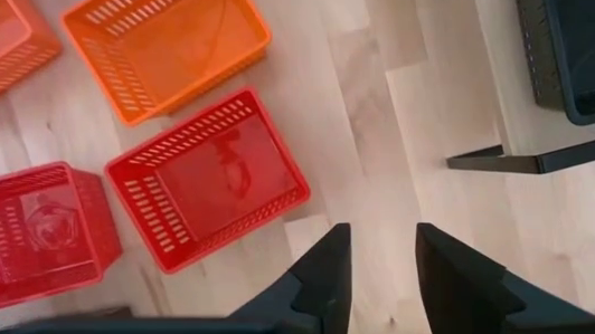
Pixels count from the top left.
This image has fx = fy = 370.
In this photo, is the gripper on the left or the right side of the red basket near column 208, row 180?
right
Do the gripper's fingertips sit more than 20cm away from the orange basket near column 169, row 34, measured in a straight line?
yep
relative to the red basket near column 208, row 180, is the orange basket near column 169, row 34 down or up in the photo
up
